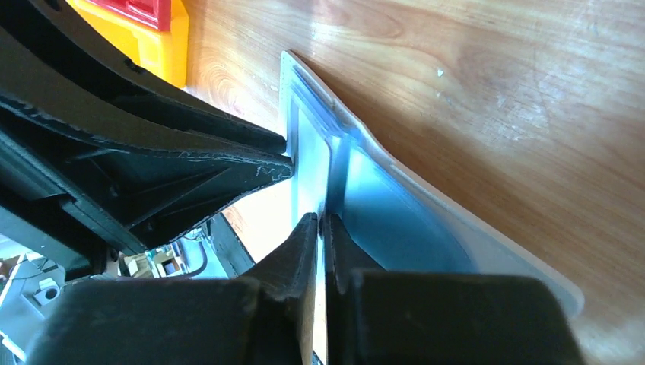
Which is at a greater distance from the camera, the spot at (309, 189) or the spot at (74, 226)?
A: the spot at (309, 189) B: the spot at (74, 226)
A
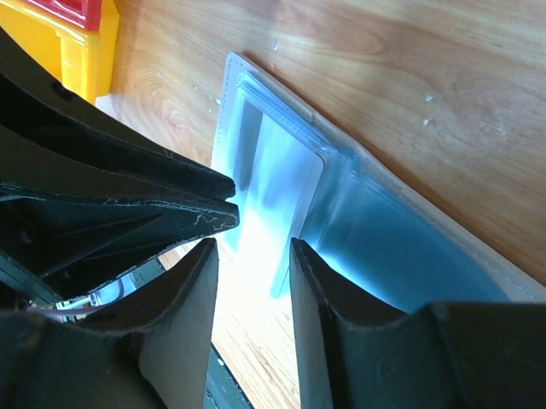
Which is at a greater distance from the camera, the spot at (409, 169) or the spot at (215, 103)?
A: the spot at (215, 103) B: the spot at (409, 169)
A
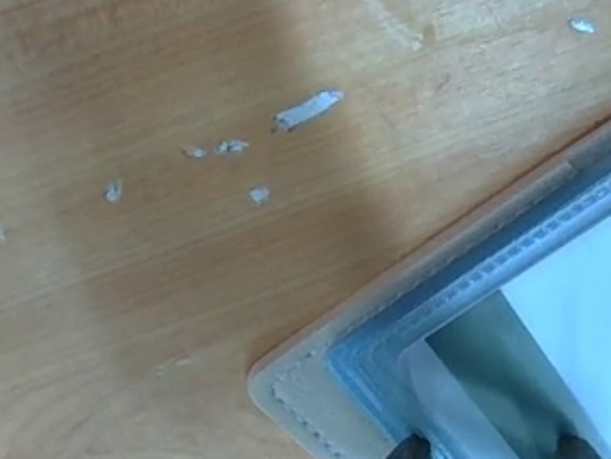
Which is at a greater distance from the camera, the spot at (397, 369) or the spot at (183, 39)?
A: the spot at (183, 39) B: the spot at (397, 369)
B
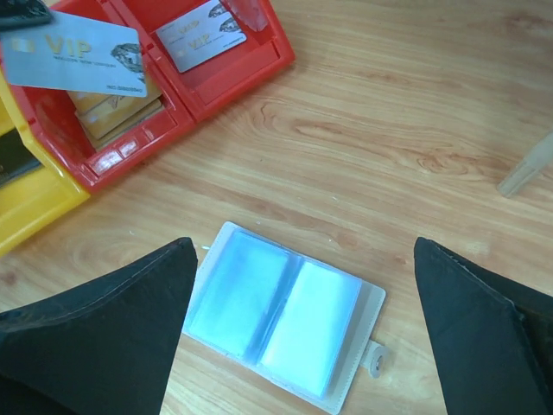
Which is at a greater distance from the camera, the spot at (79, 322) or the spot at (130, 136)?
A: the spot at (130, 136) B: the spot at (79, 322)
A
